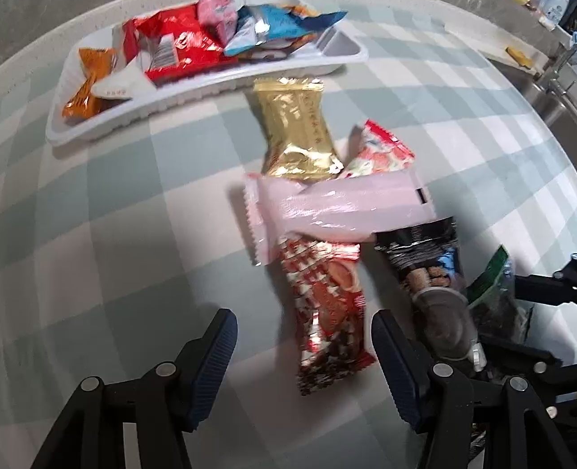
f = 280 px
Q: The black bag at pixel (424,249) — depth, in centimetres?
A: about 12.6 cm
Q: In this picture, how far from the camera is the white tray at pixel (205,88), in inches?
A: about 7.0 in
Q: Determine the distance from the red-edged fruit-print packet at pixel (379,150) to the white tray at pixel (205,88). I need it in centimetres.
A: about 13.1 cm
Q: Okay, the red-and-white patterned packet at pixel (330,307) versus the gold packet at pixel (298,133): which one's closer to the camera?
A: the red-and-white patterned packet
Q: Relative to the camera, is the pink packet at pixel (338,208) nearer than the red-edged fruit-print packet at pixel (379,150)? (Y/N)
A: Y
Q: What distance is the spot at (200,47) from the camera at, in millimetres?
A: about 180 mm
